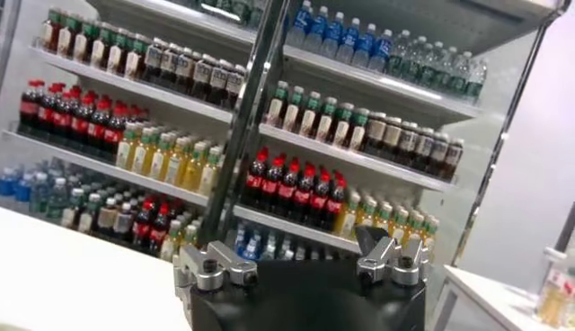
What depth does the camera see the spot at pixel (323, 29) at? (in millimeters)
I'd estimate 1228 mm.

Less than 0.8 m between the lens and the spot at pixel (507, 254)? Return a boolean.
False

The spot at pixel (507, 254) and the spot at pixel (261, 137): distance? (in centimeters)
The distance is about 168.4 cm.

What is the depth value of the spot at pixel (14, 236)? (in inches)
Roughly 18.2 in from the viewpoint.

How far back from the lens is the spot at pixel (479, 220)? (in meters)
The spot at pixel (479, 220) sits about 1.811 m away.

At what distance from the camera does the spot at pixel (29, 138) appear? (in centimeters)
The spot at pixel (29, 138) sits about 118.6 cm away.

